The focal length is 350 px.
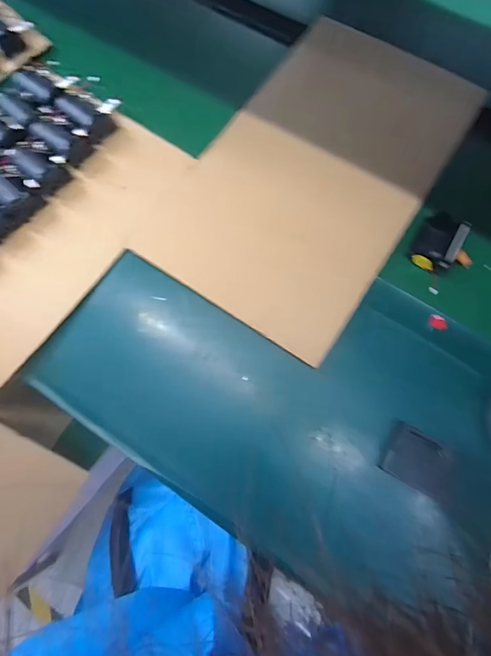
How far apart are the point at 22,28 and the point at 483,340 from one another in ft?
2.710

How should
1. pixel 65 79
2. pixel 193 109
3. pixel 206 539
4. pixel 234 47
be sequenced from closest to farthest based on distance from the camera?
pixel 206 539 < pixel 65 79 < pixel 193 109 < pixel 234 47

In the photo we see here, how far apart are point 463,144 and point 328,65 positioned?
2.972ft

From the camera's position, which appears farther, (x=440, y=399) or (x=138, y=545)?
(x=138, y=545)

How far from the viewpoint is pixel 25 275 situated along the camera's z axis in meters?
0.465

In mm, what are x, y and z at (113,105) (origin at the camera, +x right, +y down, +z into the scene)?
(-197, -332, 520)

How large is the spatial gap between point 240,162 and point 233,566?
548mm

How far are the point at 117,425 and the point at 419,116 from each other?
0.619 meters

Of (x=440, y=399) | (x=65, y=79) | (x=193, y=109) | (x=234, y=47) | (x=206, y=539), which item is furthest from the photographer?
(x=234, y=47)

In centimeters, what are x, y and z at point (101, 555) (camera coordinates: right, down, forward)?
(-20.5, 32.3, 49.6)

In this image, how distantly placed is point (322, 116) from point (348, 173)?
0.188 metres

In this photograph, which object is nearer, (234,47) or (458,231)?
(458,231)

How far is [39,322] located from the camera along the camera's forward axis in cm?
44.9

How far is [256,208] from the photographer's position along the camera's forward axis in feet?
1.590

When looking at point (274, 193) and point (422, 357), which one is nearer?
point (422, 357)

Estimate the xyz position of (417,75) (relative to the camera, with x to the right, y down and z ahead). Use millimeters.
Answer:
(257, -376, 519)

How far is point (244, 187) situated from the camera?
19.37 inches

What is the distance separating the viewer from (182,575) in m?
0.430

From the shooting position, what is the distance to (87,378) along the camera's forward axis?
1.452ft

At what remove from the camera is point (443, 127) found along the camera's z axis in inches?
19.98

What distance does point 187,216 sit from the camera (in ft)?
1.560

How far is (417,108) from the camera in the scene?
1.738 ft

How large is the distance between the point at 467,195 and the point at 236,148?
1.095m
